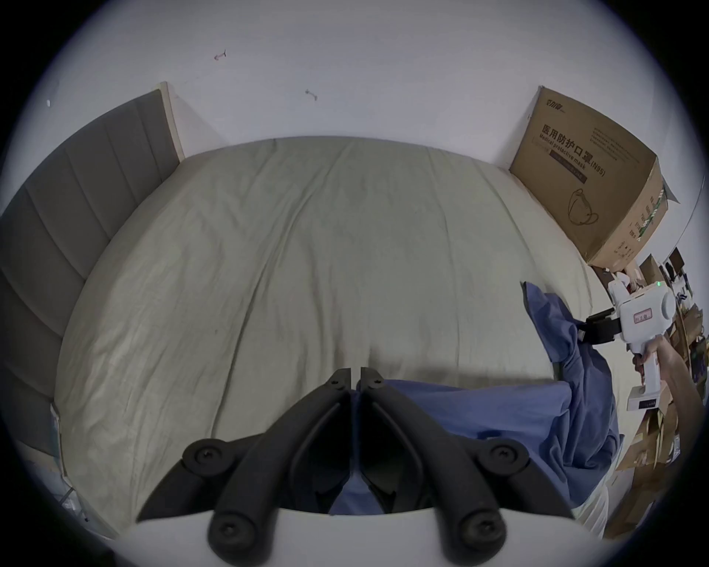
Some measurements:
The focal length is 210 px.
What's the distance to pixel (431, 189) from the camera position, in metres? Approximately 0.45 metres
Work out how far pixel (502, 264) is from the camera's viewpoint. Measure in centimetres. Approximately 33 centimetres
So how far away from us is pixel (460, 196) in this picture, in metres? Approximately 0.45 metres
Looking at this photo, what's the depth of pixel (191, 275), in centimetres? Approximately 26 centimetres
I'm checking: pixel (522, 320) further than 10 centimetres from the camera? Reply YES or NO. YES
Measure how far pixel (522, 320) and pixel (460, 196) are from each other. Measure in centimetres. Approximately 34 centimetres
